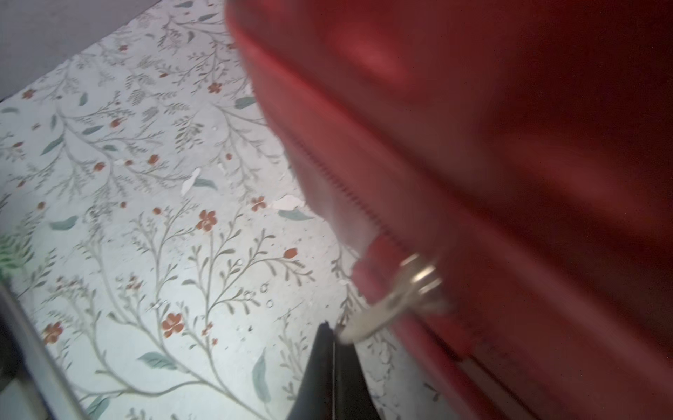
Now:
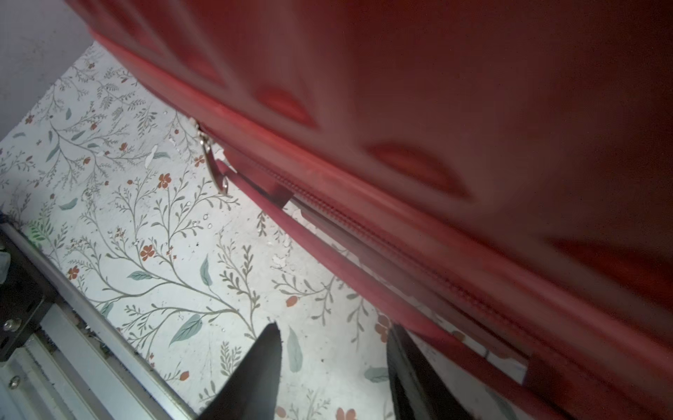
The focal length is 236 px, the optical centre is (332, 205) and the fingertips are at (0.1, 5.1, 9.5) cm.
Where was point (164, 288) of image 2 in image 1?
[194, 391]
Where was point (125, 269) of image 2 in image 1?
[135, 345]
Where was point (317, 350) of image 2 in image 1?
out of view
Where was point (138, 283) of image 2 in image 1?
[153, 374]
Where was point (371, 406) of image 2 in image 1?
out of view
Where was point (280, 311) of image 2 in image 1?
out of view
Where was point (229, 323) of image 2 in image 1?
out of view
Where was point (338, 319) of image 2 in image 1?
out of view
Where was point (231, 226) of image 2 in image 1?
[302, 311]
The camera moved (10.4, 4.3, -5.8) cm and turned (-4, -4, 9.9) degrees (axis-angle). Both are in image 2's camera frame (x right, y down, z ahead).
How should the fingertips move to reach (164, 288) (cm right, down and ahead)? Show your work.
In image 1: (194, 391)
Lens distortion: small
Corrected for the turn = (194, 391) rotated by (4, 4, -9.9) degrees = (251, 378)
Disparity in y = 378 − 288 = 90 px
Pixels from centre = 378 − 205 = 173 px
Depth = (focal length × move down − pixels from centre × move ahead) / disparity = (236 × 4.3 − 173 × (-5.8)) / 90 = (1014.8 − (-1003.4)) / 90 = 2018.2 / 90 = 22.4 cm
Right of the camera ≈ -16.1 cm
Down from the camera ≈ 7.3 cm
From the fingertips = (right, down, depth) − fingertips = (-16.1, 7.3, 22.4) − (0.1, 5.1, 9.5) = (-16.2, 2.2, 12.9) cm
Would closing now pinch that exact spot? no
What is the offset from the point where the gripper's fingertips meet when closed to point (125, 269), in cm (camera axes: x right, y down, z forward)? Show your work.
In image 1: (135, 345)
Lens distortion: small
Corrected for the turn = (135, 345) rotated by (4, 4, -9.9) degrees = (191, 345)
Disparity in y = 345 − 269 = 76 px
Pixels from centre = 345 − 205 = 140 px
Depth = (focal length × move down − pixels from centre × move ahead) / disparity = (236 × 4.3 − 140 × (-5.8)) / 76 = (1014.8 − (-812)) / 76 = 1826.8 / 76 = 24.0 cm
Right of the camera ≈ -21.2 cm
Down from the camera ≈ 6.0 cm
From the fingertips = (right, down, depth) − fingertips = (-21.2, 6.0, 24.0) − (0.1, 5.1, 9.5) = (-21.3, 0.9, 14.5) cm
Would closing now pinch that exact spot? no
